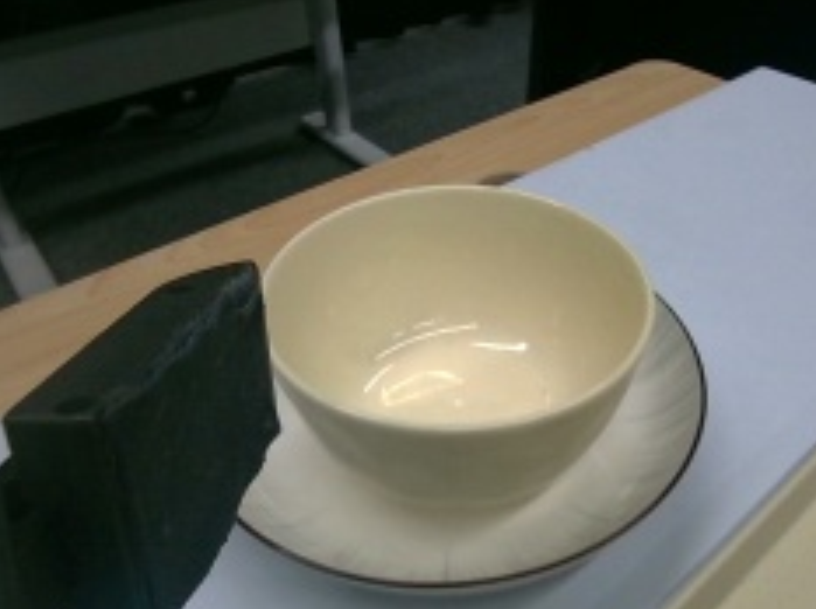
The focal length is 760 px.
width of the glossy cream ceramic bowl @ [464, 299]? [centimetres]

Around 11.8 centimetres.

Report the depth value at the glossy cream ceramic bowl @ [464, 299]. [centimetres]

Around 29.6 centimetres.

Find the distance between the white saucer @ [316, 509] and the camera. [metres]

Around 0.250 metres.

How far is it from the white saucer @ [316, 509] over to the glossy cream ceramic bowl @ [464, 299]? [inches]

Around 3.8 inches.

